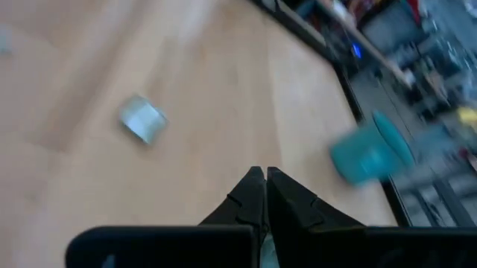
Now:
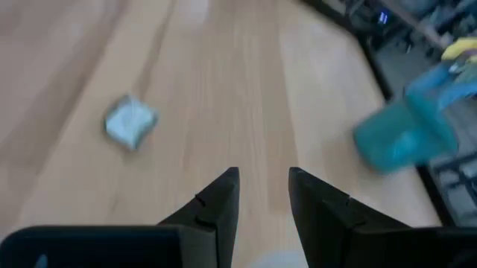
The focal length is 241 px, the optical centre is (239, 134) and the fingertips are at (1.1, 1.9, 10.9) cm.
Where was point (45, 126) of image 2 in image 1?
[70, 115]
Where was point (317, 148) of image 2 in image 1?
[300, 159]
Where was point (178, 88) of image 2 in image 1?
[182, 95]
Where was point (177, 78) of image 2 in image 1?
[181, 85]
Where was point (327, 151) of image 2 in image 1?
[308, 163]
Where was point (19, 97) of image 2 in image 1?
[49, 88]
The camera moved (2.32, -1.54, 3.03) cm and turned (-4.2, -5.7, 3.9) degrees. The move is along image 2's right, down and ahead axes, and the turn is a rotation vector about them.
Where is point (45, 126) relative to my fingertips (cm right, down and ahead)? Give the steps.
Same point in image 1: (70, 115)
Lens distortion: small
With the camera's turn undone = (70, 115) rotated by (4.2, 5.7, -3.9) degrees = (101, 109)
Disparity in x = 101 − 45 = 56 px
Pixels from centre = 101 − 239 = -138 px
Depth = (focal length × move right − pixels from centre × move ahead) / disparity = (241 × 2.32 − (-138) × 3.03) / 56 = (559.12 − (-418.14)) / 56 = 977.26 / 56 = 17.5 cm
Right of the camera ≈ -14.3 cm
Down from the camera ≈ -0.6 cm
From the fingertips = (right, down, depth) − fingertips = (-14.3, -0.6, 17.5) − (1.1, 1.9, 10.9) = (-15.4, -2.5, 6.6) cm
Is that point where the fingertips would close? no
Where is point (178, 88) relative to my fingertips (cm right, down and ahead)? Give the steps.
Same point in image 1: (182, 95)
Lens distortion: small
With the camera's turn undone = (182, 95) rotated by (4.2, 5.7, -3.9) degrees = (203, 81)
Disparity in x = 203 − 178 = 25 px
Pixels from centre = 203 − 239 = -36 px
Depth = (focal length × move right − pixels from centre × move ahead) / disparity = (241 × 2.32 − (-36) × 3.03) / 25 = (559.12 − (-109.08)) / 25 = 668.2 / 25 = 26.7 cm
Right of the camera = (x − centre x) × depth / focal length = (178 − 239) × 26.7 / 241 = -6.8 cm
Down from the camera = (y − centre y) × depth / focal length = (88 − 134) × 26.7 / 241 = -5.1 cm
From the fingertips = (right, down, depth) − fingertips = (-6.8, -5.1, 26.7) − (1.1, 1.9, 10.9) = (-7.9, -7.0, 15.8) cm
Is that point where the fingertips would close? no
